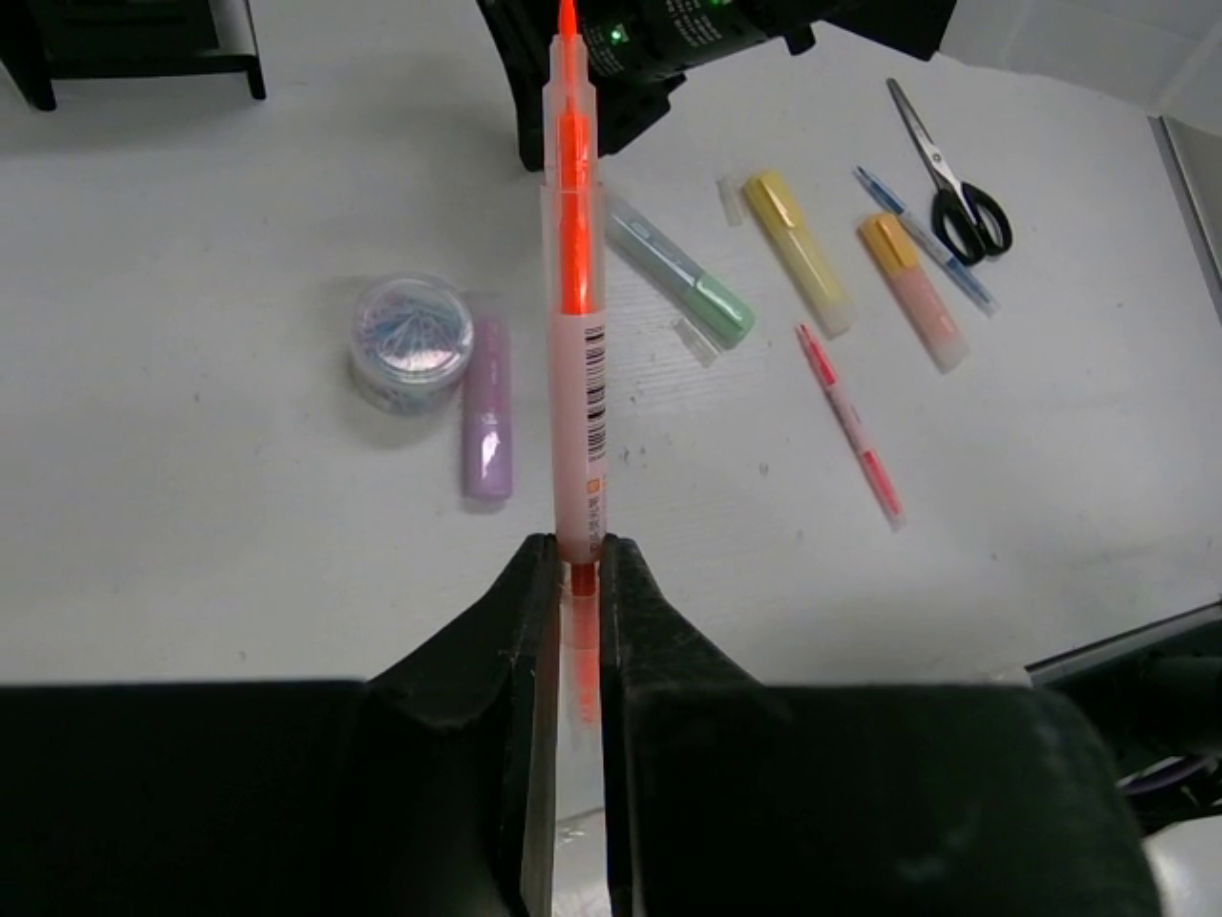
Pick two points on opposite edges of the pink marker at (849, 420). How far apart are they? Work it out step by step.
True span ~ 14.4 cm
Opposite edges: (802, 326), (902, 526)
Span in the image = sqrt((902 - 802)**2 + (526 - 326)**2) = 224 px
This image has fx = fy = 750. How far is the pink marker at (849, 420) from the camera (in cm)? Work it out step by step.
Depth = focal length * true span / span in the image = 750 * 14.4 / 224 = 48.2 cm
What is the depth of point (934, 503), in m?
0.493
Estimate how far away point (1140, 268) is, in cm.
60.7
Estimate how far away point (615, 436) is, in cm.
43.3
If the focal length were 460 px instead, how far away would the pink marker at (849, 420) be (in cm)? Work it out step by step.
Depth = focal length * true span / span in the image = 460 * 14.4 / 224 = 29.6 cm
